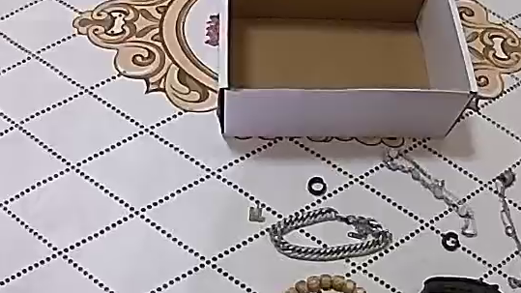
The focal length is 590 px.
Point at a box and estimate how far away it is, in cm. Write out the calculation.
Pixel: (326, 48)
Edges: (219, 48), (467, 50)
Apparent span = √((467 − 219)² + (50 − 48)²) = 248 px
True span ≈ 19.6 cm
Depth = focal length × true span / apparent span = 590 × 19.6 / 248 = 46.6 cm
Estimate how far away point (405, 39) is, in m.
0.49
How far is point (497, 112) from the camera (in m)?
0.46
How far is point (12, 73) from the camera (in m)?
0.47
